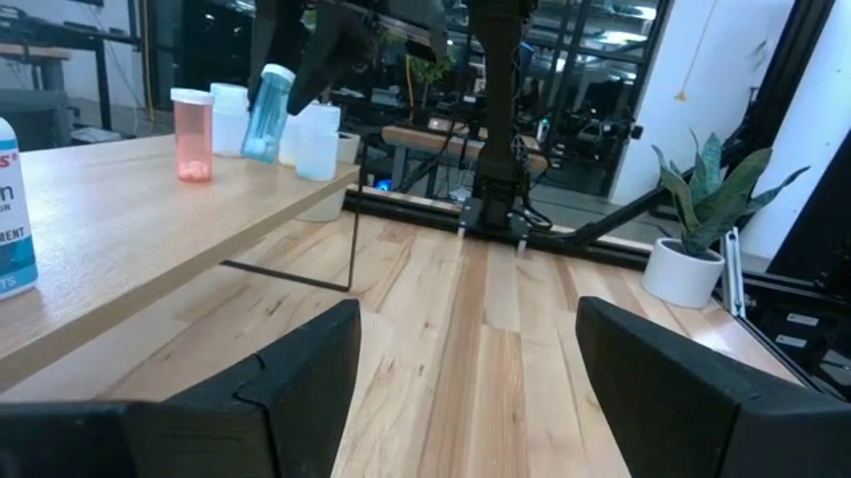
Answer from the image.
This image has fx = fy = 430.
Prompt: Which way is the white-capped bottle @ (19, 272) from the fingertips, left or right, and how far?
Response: My estimate is 154 mm to the left.

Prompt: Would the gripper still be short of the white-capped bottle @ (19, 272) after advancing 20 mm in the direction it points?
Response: yes

